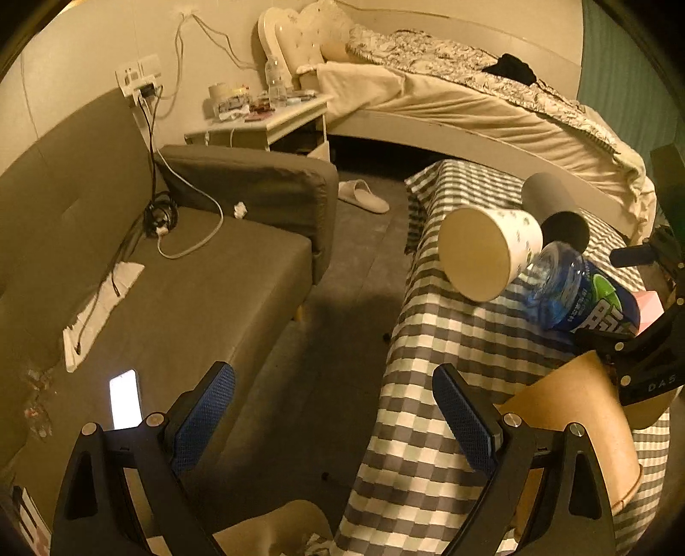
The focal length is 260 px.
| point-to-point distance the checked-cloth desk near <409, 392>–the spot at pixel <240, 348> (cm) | 33.6 |
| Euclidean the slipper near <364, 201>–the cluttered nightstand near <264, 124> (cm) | 57.4 |
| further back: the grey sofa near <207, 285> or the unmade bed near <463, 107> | unmade bed |
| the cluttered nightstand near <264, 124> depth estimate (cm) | 63.0 |
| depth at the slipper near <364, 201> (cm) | 108.8 |
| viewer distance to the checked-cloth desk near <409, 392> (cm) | 15.2 |
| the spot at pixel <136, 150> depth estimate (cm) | 48.1 |
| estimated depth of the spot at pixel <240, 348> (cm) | 41.8 |
